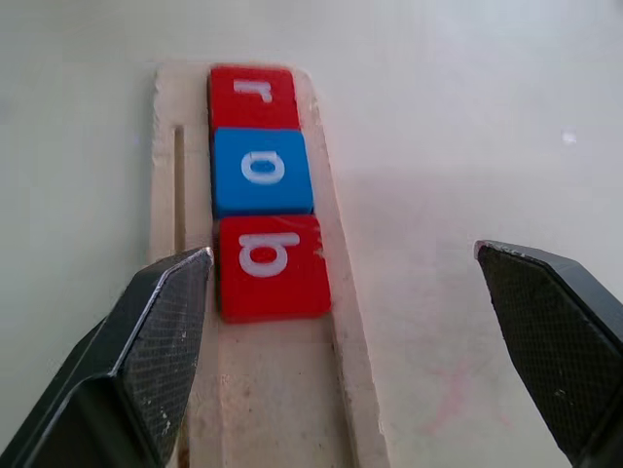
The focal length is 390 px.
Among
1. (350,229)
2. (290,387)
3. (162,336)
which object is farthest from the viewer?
(350,229)

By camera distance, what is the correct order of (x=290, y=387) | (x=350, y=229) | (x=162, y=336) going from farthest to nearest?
(x=350, y=229)
(x=290, y=387)
(x=162, y=336)

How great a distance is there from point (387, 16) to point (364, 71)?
4.3 centimetres

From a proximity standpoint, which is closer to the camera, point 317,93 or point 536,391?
point 536,391

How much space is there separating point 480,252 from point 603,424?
1.67 inches

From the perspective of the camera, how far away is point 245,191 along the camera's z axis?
0.118 metres

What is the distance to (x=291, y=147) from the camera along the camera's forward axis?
0.128 meters

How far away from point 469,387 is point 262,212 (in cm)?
8.2

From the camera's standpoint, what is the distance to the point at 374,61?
169mm

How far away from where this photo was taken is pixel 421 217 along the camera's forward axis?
0.452 feet

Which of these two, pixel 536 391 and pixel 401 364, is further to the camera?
pixel 401 364

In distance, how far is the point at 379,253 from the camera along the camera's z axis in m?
0.129

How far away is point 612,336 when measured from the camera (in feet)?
0.195

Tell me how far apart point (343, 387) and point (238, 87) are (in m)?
0.105

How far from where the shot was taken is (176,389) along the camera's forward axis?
2.83 inches

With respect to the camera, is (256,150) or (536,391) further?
(256,150)

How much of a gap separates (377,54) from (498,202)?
0.276 feet

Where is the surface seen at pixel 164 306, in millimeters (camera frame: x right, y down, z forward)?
(-26, 13, 69)

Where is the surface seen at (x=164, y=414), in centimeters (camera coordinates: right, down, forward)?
(-2.5, 3.1, 6.6)

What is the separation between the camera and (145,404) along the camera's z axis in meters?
0.060

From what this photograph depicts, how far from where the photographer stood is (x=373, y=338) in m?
0.116

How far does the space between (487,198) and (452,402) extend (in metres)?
0.077

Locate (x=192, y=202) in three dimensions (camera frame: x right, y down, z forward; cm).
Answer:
(-3.6, -1.0, 12.1)
